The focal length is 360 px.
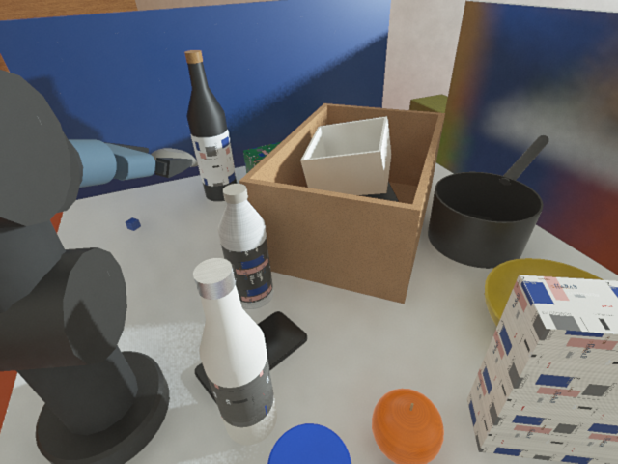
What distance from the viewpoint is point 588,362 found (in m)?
0.28

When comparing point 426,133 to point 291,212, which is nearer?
point 291,212

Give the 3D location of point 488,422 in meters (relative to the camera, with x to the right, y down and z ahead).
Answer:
(0.179, 0.190, 0.360)

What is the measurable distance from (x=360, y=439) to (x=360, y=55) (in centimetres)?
94.5

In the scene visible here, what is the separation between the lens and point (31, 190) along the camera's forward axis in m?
0.25

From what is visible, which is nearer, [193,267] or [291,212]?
[291,212]

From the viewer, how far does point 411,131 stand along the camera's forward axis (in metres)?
0.77

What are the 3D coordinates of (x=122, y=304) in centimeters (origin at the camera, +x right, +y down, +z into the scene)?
(-18.6, 7.2, 36.0)

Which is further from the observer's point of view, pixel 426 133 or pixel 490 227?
pixel 426 133

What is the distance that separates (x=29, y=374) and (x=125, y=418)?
118 millimetres

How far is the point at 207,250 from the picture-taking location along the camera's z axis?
0.67 m

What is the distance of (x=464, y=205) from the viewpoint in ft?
2.37

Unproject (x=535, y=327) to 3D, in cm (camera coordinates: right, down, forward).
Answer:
(17.4, 7.3, 27.7)

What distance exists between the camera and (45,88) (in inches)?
30.79

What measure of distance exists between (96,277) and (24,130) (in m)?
0.13

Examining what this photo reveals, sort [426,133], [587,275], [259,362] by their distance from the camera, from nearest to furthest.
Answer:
1. [259,362]
2. [587,275]
3. [426,133]

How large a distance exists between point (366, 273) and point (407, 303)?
0.261 feet

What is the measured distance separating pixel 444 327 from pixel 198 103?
58.9 cm

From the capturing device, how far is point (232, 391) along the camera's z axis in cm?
33.2

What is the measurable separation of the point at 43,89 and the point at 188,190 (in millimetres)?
365

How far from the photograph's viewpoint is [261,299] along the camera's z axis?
54.7cm

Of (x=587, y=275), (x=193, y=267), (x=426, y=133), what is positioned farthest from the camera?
(x=426, y=133)

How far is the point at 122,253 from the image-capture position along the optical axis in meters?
0.68
